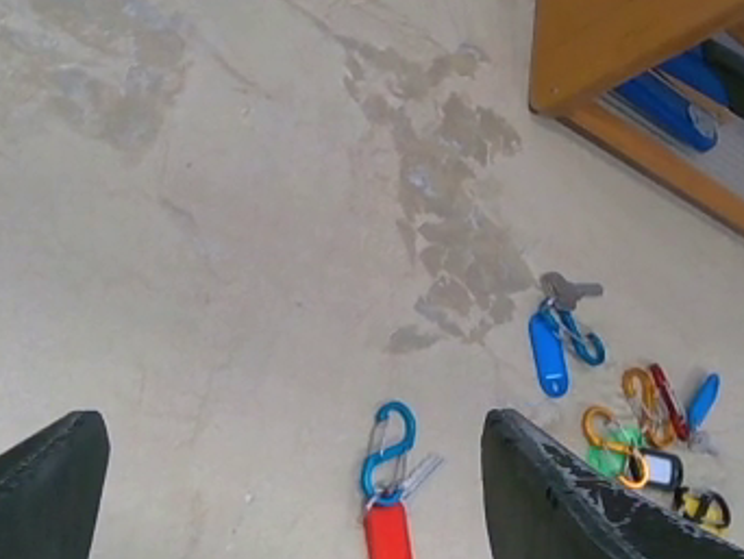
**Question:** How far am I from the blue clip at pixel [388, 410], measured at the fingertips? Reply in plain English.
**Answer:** The Euclidean distance from the gripper fingertips to the blue clip at pixel [388, 410] is 260 millimetres.

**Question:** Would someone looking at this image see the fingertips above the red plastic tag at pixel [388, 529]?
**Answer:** Yes.

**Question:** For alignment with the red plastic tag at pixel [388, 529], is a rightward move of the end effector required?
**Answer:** yes

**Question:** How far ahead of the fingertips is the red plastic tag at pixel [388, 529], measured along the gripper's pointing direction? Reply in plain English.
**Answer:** Along the gripper's pointing direction, the red plastic tag at pixel [388, 529] lies ahead of the fingertips by 96 millimetres.

